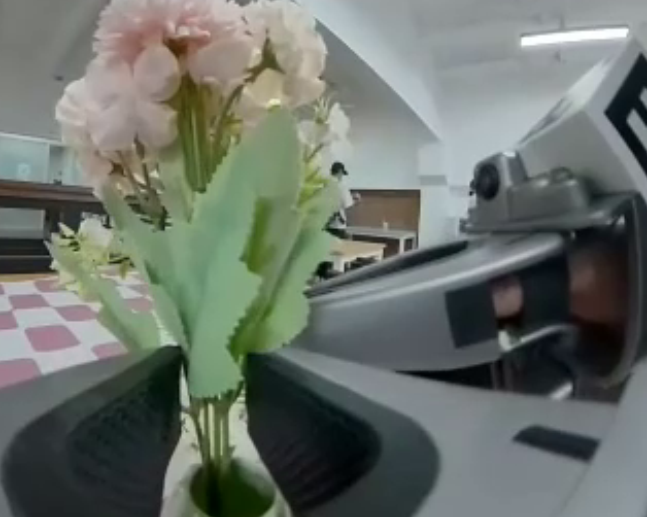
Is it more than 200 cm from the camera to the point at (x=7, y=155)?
Yes
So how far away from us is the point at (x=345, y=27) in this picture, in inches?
89.1 in
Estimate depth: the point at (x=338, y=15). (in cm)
216.8 cm
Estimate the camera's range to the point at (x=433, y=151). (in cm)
541.0 cm
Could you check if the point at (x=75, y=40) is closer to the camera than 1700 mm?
No
